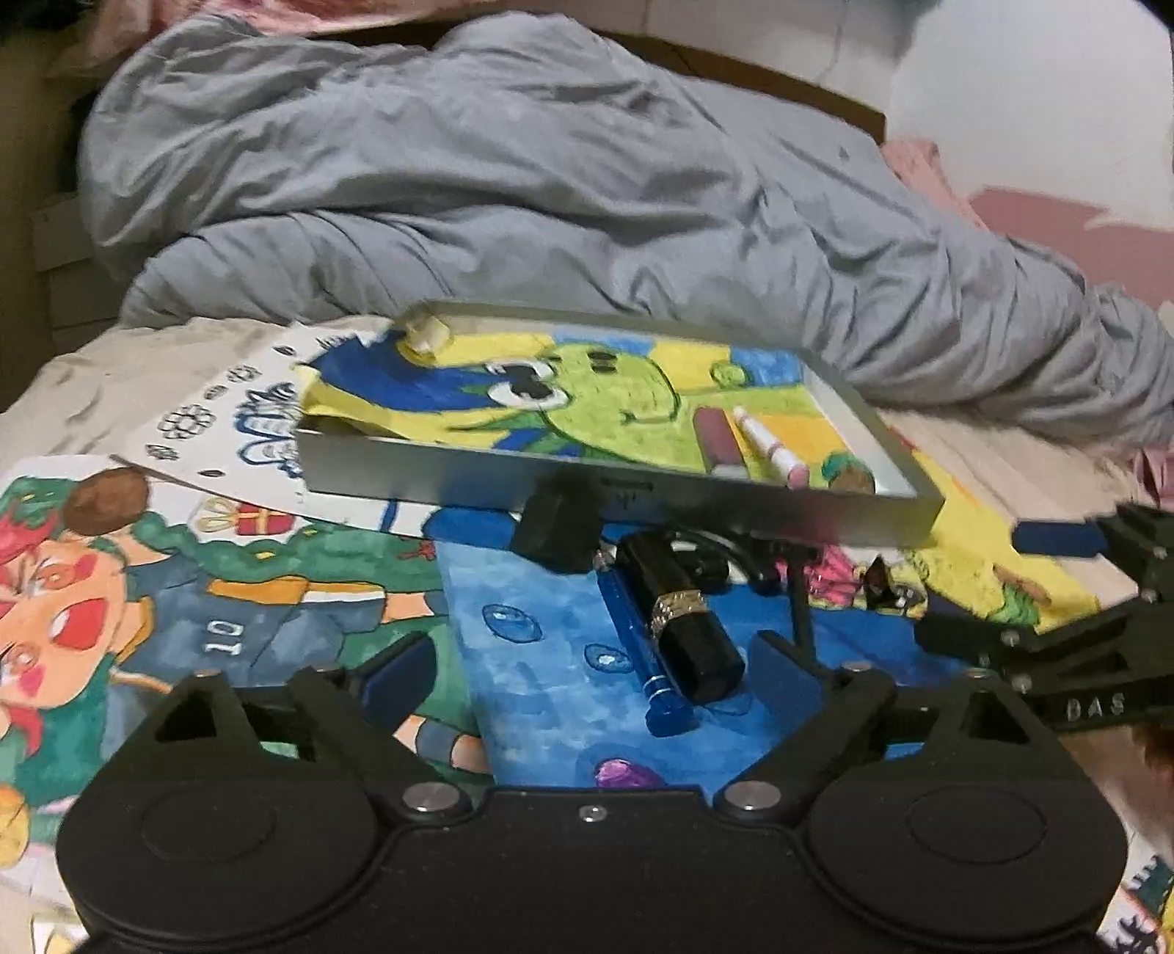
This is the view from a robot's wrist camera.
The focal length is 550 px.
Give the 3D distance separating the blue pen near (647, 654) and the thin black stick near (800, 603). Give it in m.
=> 0.076 m
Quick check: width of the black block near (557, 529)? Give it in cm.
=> 3.7 cm
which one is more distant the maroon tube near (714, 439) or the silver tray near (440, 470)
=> the maroon tube
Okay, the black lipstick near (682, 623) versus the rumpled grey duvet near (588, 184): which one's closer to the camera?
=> the black lipstick
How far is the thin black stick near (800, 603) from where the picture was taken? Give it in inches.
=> 8.8 in
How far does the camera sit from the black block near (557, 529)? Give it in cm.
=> 23.7 cm
